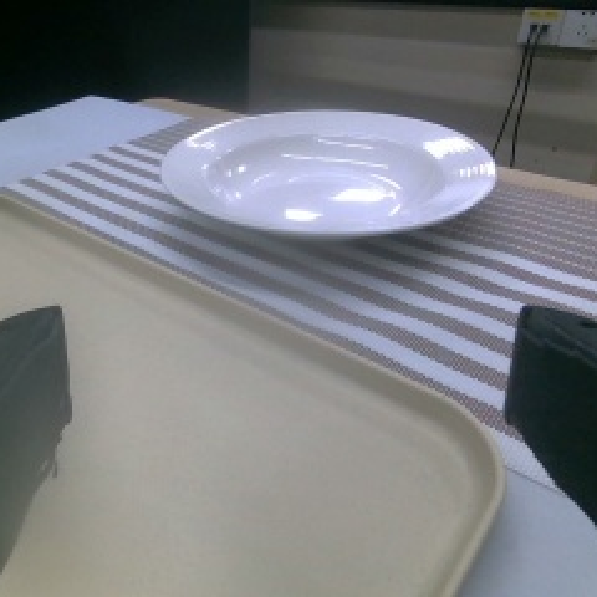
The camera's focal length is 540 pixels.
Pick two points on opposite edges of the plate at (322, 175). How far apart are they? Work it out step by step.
Real size: about 19.9 cm
Edge pixels: (162, 175), (493, 175)
Size in the image = 493 - 162 = 331 px
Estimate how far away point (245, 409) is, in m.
0.214
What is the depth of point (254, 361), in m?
0.237
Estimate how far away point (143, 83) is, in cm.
110.3
